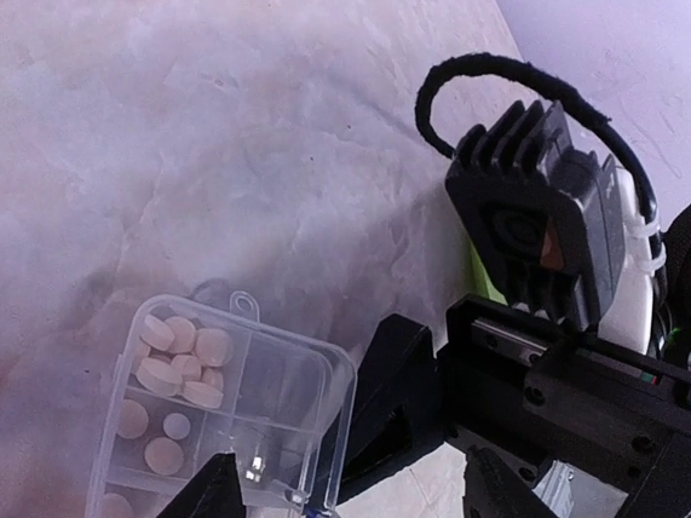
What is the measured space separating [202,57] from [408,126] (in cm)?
12.8

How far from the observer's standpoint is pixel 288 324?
0.157 meters

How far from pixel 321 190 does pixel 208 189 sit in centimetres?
5.3

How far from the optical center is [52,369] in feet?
0.315

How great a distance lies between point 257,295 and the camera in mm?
149

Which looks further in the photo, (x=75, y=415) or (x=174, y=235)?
(x=174, y=235)

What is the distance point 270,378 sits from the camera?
0.151 m

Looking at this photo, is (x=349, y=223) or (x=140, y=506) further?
(x=349, y=223)

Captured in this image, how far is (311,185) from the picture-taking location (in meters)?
0.176

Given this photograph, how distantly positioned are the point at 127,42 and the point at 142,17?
1.4 cm

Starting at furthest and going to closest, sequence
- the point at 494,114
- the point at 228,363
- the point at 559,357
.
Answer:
the point at 494,114 → the point at 228,363 → the point at 559,357

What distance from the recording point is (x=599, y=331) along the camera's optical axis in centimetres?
12.0

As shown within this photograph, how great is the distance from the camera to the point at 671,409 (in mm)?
89

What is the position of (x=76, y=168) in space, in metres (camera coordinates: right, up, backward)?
(-0.080, 0.027, -0.109)

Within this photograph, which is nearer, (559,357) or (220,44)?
(559,357)

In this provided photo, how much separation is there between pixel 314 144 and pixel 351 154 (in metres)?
0.023

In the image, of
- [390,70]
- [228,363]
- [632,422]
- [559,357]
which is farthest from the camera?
[390,70]

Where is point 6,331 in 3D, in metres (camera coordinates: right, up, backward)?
(-0.091, -0.019, -0.088)

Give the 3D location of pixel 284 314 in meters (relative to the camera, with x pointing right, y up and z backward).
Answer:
(-0.022, -0.020, -0.156)

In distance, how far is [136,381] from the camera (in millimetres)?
114

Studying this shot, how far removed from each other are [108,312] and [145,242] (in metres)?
0.025

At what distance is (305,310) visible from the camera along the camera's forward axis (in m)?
0.163

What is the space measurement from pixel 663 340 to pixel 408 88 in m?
0.196
